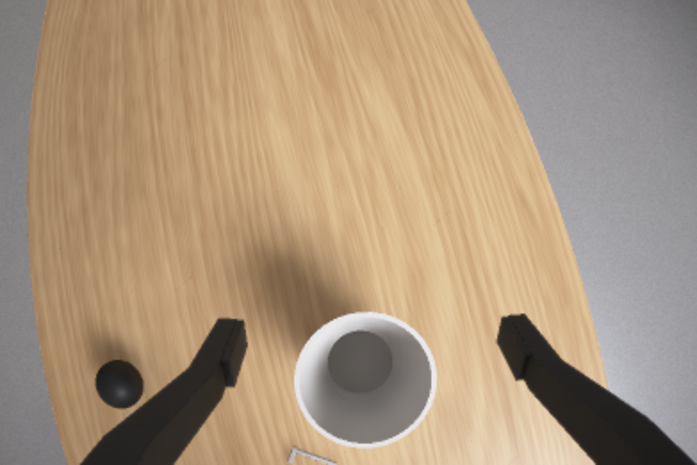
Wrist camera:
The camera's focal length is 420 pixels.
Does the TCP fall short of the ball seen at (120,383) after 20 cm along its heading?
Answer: no
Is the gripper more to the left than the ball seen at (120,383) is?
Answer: no
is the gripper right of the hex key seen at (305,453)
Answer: yes
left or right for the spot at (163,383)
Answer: For the spot at (163,383), it's left.
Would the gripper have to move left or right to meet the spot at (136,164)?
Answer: Confirmed: left.
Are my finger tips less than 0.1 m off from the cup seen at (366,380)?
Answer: no
